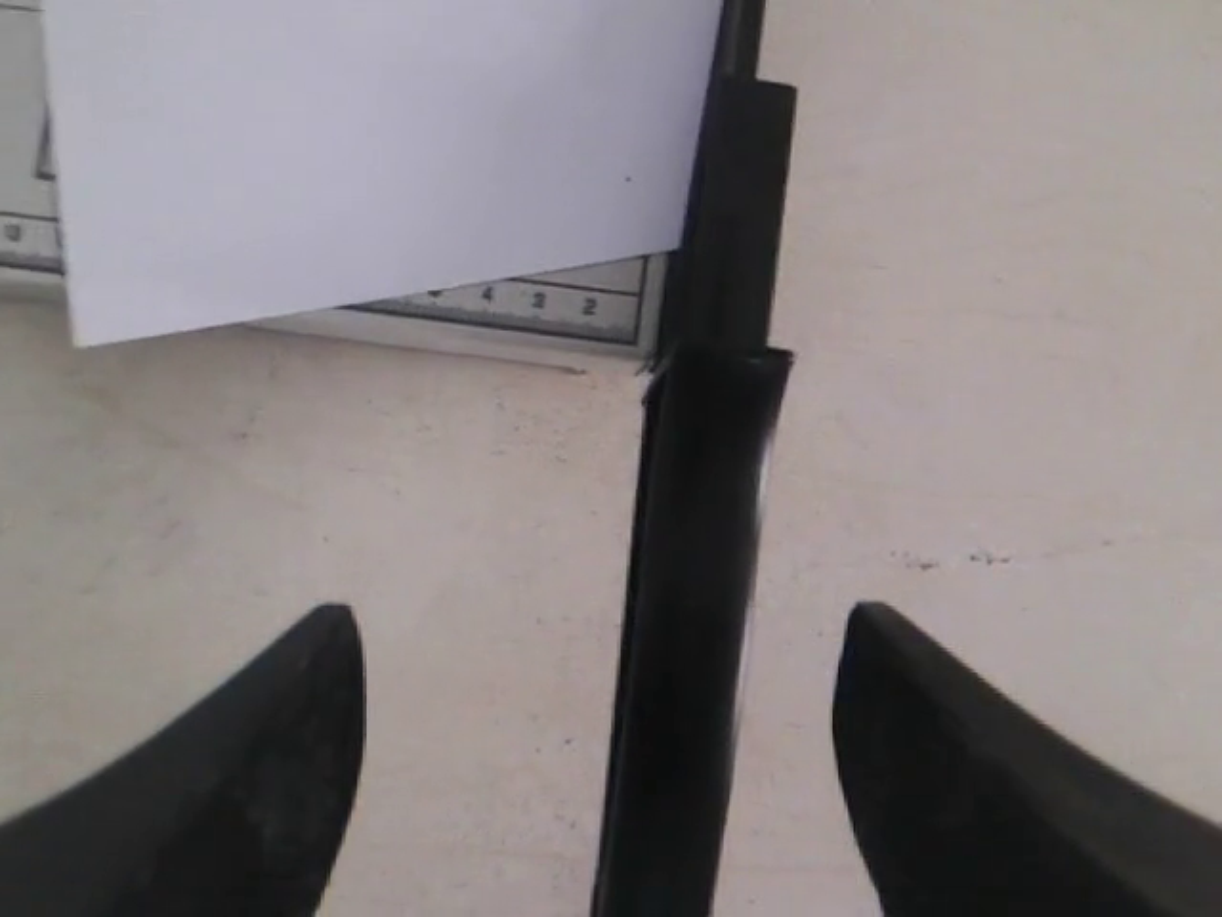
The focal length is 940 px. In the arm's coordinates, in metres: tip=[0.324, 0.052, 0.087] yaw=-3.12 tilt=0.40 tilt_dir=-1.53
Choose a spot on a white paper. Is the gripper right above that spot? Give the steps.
White paper: pixel (273, 157)
Where the gripper would land: (598, 575)
Error right in the picture ≈ -0.066 m
Error up in the picture ≈ 0.085 m
Picture right, in the arm's axes = (cos(yaw), sin(yaw)) = (cos(-3.12), sin(-3.12)) = (-1.000, -0.022)
Picture up, in the arm's axes = (-sin(yaw), cos(yaw)) = (0.022, -1.000)
Move = error right · picture right + error up · picture up = -0.066 · (-1.000, -0.022) + 0.085 · (0.022, -1.000) = (0.068, -0.084) m
New position = tip + move = (0.324, 0.052) + (0.068, -0.084) = (0.392, -0.032) m
Distance to move = √(0.068² + (-0.084)²) = 0.108 m
Lined up (within 0.02 m)? 0.108 ≥ 0.02, so no
